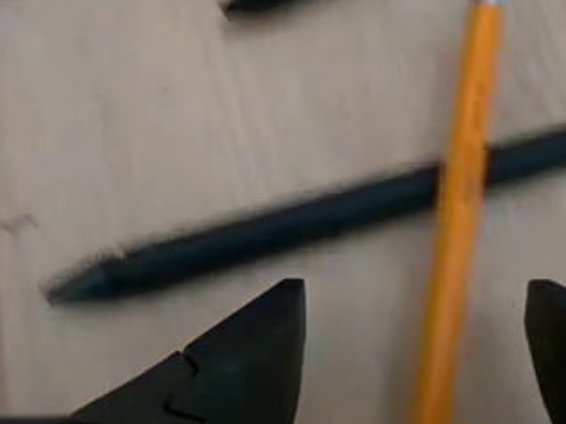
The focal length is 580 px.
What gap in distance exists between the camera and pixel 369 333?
0.12 m

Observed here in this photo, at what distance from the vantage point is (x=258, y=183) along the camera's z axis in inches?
4.99

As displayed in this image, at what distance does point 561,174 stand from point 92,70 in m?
0.11

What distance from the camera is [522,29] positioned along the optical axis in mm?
140

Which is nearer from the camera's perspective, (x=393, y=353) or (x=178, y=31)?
(x=393, y=353)

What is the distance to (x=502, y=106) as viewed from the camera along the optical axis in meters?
0.13

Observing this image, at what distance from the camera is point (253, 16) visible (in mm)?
139

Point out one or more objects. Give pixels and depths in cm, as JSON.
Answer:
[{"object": "orange pencil", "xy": [463, 201], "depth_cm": 11.3}, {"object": "thin dark pen", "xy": [357, 210], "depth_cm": 11.9}]

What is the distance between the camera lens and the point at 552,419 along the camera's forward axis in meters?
0.09

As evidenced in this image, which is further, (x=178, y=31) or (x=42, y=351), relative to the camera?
(x=178, y=31)

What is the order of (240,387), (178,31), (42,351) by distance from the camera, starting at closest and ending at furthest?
(240,387), (42,351), (178,31)

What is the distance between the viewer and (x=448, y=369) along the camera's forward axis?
0.10 m

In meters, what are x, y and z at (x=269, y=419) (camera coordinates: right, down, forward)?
(-0.002, 0.029, 0.082)

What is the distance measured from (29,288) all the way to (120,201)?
0.02 metres

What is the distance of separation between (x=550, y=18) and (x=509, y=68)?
0.82 inches

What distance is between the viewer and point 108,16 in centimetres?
13.8

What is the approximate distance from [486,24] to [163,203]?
0.08 m

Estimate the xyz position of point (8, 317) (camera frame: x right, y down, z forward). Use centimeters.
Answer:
(-5.2, 2.0, 11.8)
